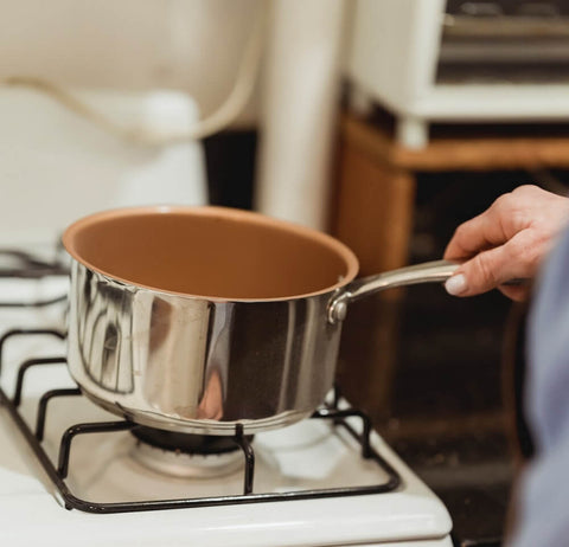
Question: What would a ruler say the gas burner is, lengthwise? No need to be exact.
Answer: about 3 inches

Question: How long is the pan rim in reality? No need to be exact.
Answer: about 8 inches

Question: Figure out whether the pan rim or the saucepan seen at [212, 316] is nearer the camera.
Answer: the saucepan

